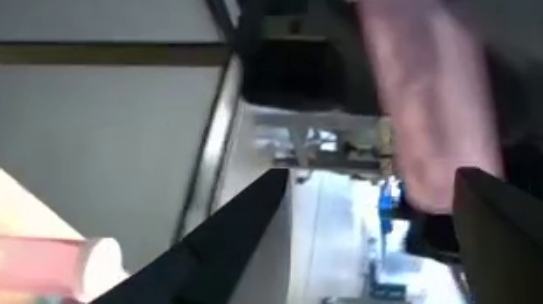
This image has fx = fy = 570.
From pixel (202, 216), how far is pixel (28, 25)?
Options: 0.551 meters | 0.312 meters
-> 0.312 meters
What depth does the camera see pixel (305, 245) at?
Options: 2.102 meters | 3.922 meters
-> 3.922 meters
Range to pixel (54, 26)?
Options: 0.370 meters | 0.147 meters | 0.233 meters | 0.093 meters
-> 0.370 meters
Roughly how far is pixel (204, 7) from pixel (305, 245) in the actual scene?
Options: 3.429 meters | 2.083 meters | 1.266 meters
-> 3.429 meters
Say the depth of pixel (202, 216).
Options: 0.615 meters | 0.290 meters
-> 0.615 meters
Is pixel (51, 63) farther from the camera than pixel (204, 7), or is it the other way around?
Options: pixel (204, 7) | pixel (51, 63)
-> pixel (204, 7)
